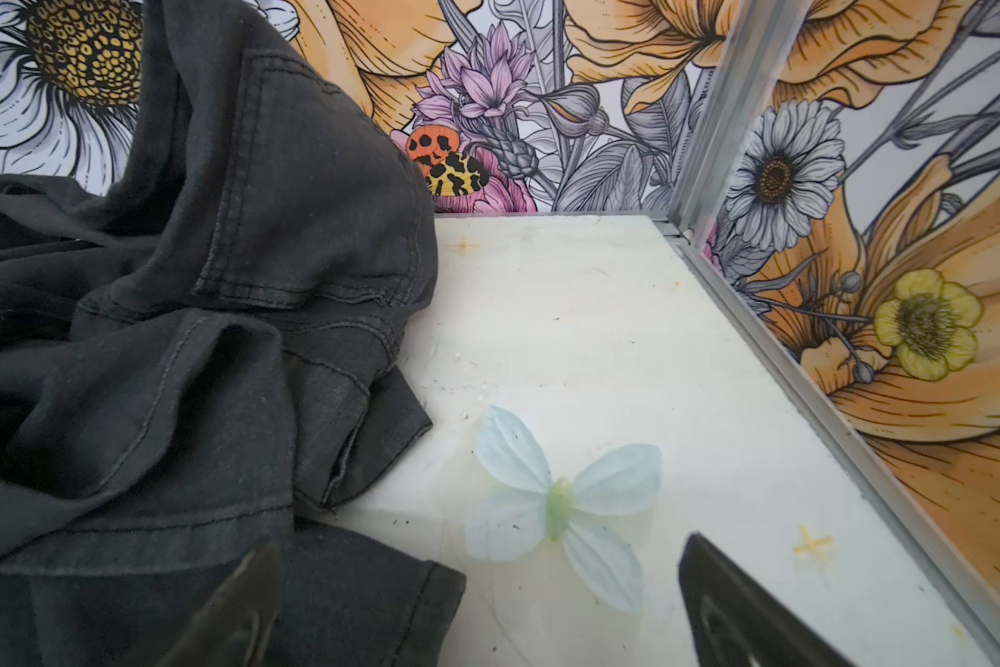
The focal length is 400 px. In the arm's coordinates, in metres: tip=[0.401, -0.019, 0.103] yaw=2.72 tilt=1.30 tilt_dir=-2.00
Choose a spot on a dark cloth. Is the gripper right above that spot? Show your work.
Dark cloth: at (163, 385)
Going straight down, the gripper lands at: (470, 659)
Offset right in the image ≈ -0.116 m
Offset up in the image ≈ 0.062 m
Image right, in the arm's axes = (cos(yaw), sin(yaw)) = (cos(2.72), sin(2.72)) = (-0.912, 0.409)
Image up, in the arm's axes = (-sin(yaw), cos(yaw)) = (-0.409, -0.912)
Move = offset right * image right + offset up * image up = -0.116 * (-0.912, 0.409) + 0.062 * (-0.409, -0.912) = (0.080, -0.104) m
Goal = tip + move = (0.401, -0.019) + (0.080, -0.104) = (0.481, -0.123) m
Length of the move = sqrt(0.080^2 + (-0.104)^2) = 0.131 m
Lined up (within 0.02 m)? 0.131 >= 0.02, so no
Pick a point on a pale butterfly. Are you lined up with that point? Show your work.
Pale butterfly: at (533, 511)
Going straight down, the gripper lands at: (470, 659)
Offset right in the image ≈ 0.031 m
Offset up in the image ≈ 0.056 m
Image right, in the arm's axes = (cos(yaw), sin(yaw)) = (cos(2.72), sin(2.72)) = (-0.912, 0.409)
Image up, in the arm's axes = (-sin(yaw), cos(yaw)) = (-0.409, -0.912)
Move = offset right * image right + offset up * image up = 0.031 * (-0.912, 0.409) + 0.056 * (-0.409, -0.912) = (-0.051, -0.038) m
Goal = tip + move = (0.401, -0.019) + (-0.051, -0.038) = (0.350, -0.057) m
Length of the move = sqrt((-0.051)^2 + (-0.038)^2) = 0.064 m
Lined up (within 0.02 m)? 0.064 >= 0.02, so no
